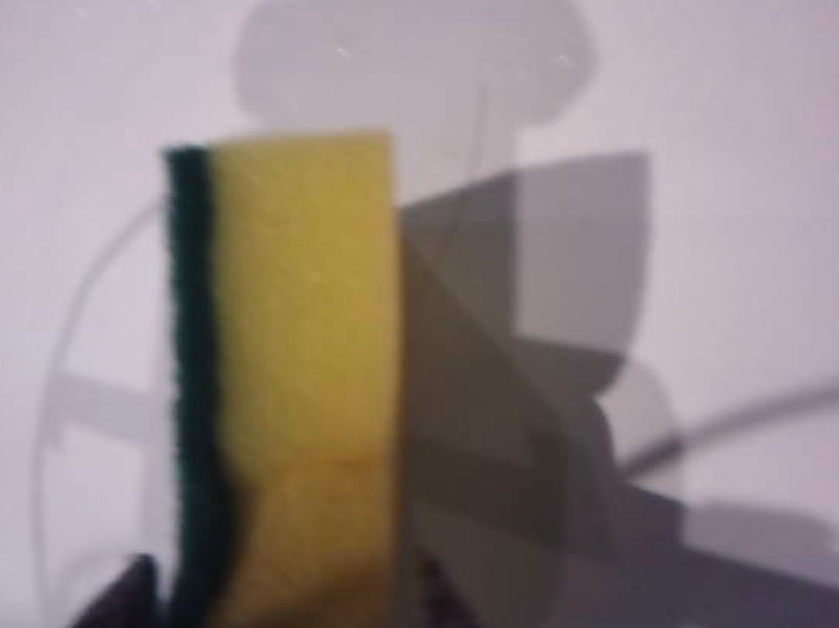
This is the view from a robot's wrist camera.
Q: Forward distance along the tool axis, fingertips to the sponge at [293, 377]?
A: The axial distance from the jaws to the sponge at [293, 377] is 8 mm.
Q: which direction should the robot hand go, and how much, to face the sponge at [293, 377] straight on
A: The alignment correction needed for the sponge at [293, 377] in the gripper's own frame is 1 mm to the right and 24 mm up.
